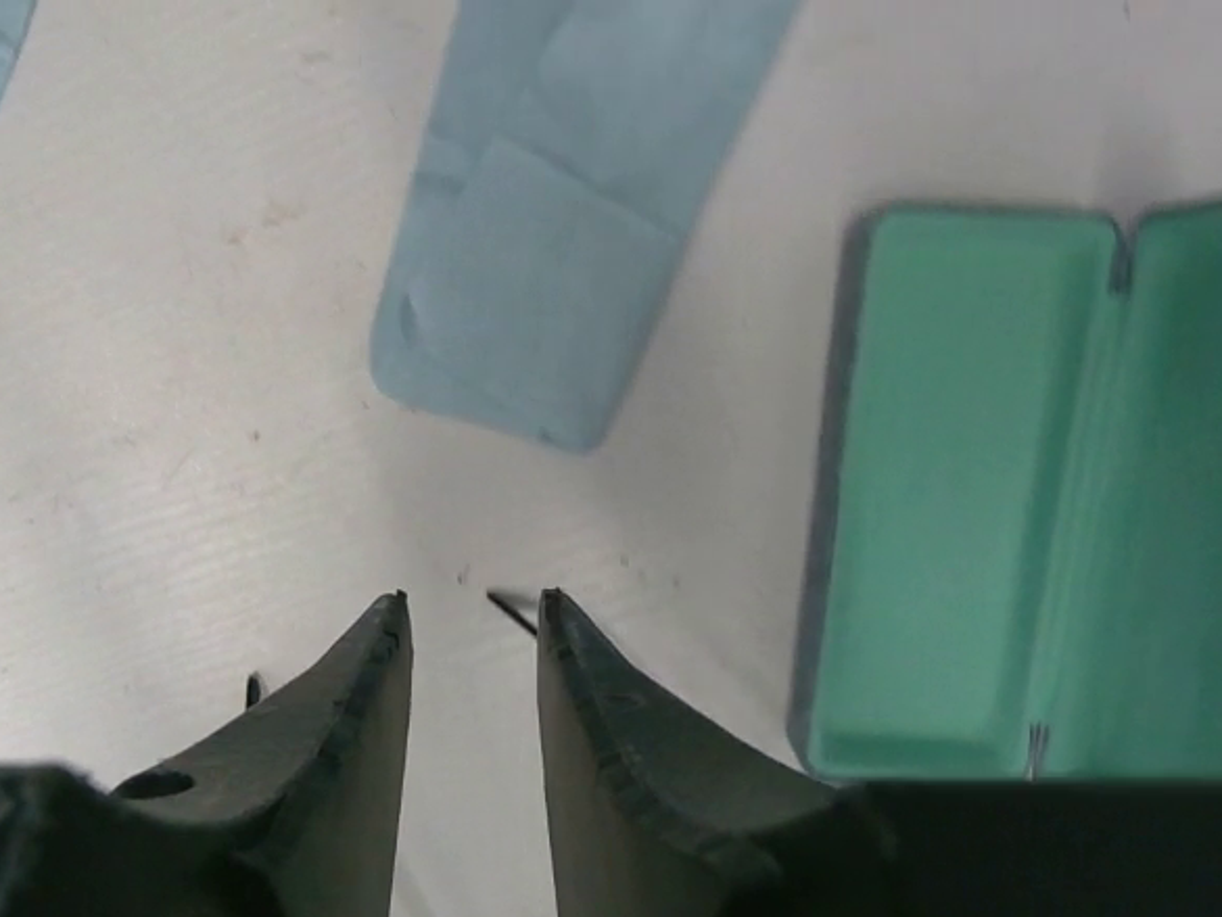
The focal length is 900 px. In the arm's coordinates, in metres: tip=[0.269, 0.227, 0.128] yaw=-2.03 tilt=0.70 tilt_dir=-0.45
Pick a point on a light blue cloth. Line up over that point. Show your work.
Light blue cloth: at (598, 88)
Where the gripper would land: (481, 502)
Error right in the image ≈ 0.032 m
Error up in the image ≈ 0.112 m
Image right, in the arm's axes = (cos(yaw), sin(yaw)) = (cos(-2.03), sin(-2.03)) = (-0.443, -0.896)
Image up, in the arm's axes = (-sin(yaw), cos(yaw)) = (0.896, -0.443)
Move = error right × image right + error up × image up = 0.032 × (-0.443, -0.896) + 0.112 × (0.896, -0.443) = (0.086, -0.078) m
New position = tip + move = (0.269, 0.227) + (0.086, -0.078) = (0.355, 0.149) m
Distance to move = √(0.086² + (-0.078)²) = 0.116 m
Lined up before the move (within 0.02 m)? 0.116 ≥ 0.02, so no
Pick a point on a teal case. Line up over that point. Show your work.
Teal case: at (1085, 395)
Where the gripper would land: (481, 502)
Error right in the image ≈ 0.162 m
Error up in the image ≈ 0.030 m
Image right, in the arm's axes = (cos(yaw), sin(yaw)) = (cos(-2.03), sin(-2.03)) = (-0.443, -0.896)
Image up, in the arm's axes = (-sin(yaw), cos(yaw)) = (0.896, -0.443)
Move = error right × image right + error up × image up = 0.162 × (-0.443, -0.896) + 0.030 × (0.896, -0.443) = (-0.045, -0.158) m
New position = tip + move = (0.269, 0.227) + (-0.045, -0.158) = (0.224, 0.069) m
Distance to move = √((-0.045)² + (-0.158)²) = 0.164 m
Lined up before the move (within 0.02 m)? 0.164 ≥ 0.02, so no
